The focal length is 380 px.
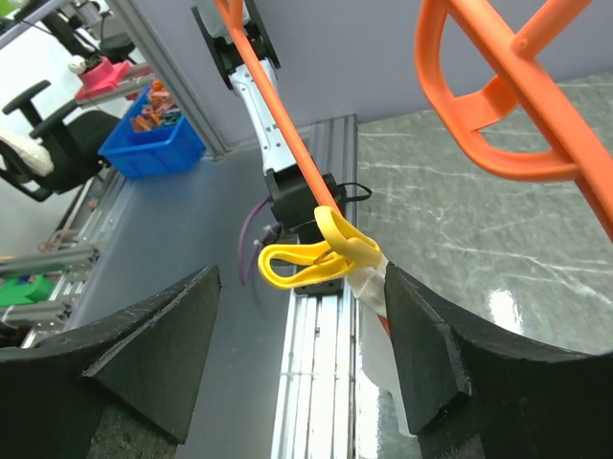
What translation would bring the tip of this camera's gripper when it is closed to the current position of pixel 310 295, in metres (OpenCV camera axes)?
(0.001, 0.078, 0.380)

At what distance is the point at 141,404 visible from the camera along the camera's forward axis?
8.3 centimetres

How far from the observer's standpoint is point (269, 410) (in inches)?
17.63

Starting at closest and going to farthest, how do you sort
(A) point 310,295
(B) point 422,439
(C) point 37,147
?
(B) point 422,439 < (A) point 310,295 < (C) point 37,147

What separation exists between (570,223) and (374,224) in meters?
0.256

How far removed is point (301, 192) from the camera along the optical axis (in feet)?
1.515

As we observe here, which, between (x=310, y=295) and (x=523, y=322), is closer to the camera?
(x=523, y=322)

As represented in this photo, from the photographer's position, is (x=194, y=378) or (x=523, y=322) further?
(x=523, y=322)

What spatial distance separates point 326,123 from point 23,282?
695 mm

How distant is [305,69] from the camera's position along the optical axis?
0.686 meters

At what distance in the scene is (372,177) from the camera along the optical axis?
63.7 centimetres

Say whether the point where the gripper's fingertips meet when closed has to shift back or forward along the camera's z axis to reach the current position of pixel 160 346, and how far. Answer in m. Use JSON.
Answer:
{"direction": "back", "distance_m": 0.056}

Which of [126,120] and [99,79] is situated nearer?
[126,120]

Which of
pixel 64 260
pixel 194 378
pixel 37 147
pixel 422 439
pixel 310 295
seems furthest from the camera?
pixel 37 147

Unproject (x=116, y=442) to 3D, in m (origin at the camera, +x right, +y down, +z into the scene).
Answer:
(-0.041, 0.044, 0.076)

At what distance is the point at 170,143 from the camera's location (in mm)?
751

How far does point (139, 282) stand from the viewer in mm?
650

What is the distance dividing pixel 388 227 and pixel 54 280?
0.661 metres

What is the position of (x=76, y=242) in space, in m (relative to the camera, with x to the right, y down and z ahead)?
(-0.496, 0.031, 0.778)

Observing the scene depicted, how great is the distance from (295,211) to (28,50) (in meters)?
2.686

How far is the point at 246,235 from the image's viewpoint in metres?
0.639

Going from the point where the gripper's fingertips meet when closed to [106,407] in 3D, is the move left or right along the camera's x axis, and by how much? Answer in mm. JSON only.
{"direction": "left", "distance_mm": 34}

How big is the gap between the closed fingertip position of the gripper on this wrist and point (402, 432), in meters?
0.316

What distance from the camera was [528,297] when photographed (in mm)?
436

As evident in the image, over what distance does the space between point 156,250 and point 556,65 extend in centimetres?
77.1

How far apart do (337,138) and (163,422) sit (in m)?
0.672

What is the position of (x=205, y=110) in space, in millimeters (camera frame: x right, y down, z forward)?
(-216, -234, 749)
